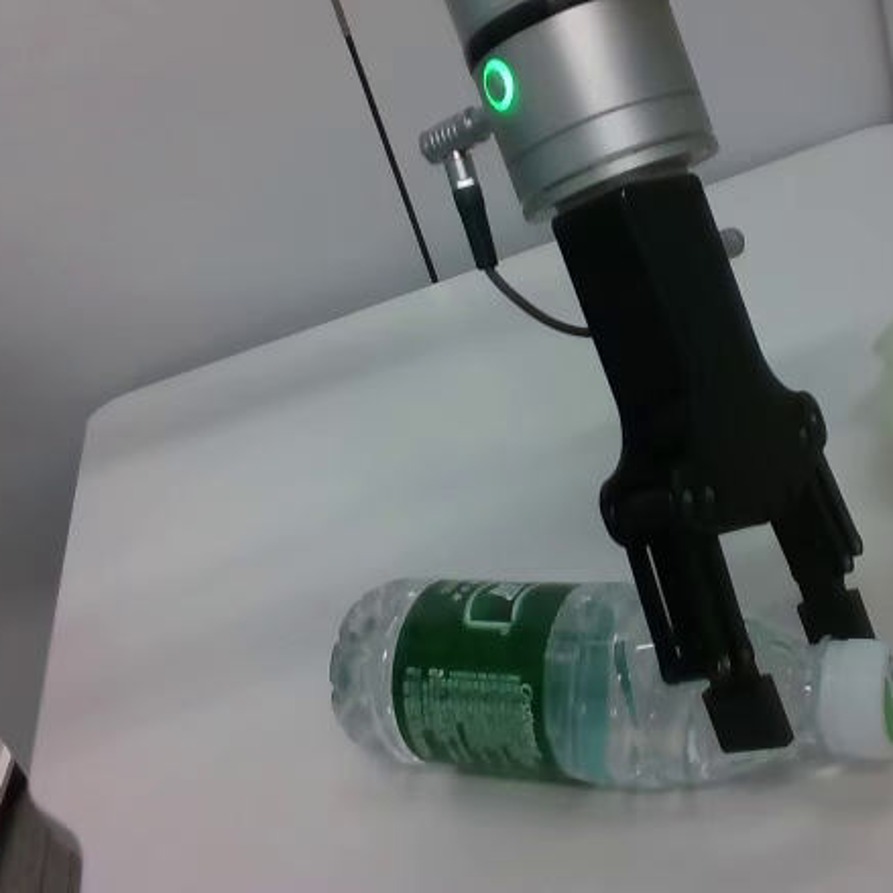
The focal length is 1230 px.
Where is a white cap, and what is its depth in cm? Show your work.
Position in the image: (867, 694)
Opposite edges: (856, 639), (859, 761)
Size in the image = sqrt((859 - 856)^2 + (761 - 639)^2) = 122 px
Physical size: about 3.5 cm
Distance from the camera = focal length * physical size / size in the image = 1230 * 3.5 / 122 = 35.3 cm
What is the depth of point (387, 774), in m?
0.424
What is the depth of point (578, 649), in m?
0.356
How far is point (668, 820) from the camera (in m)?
0.372
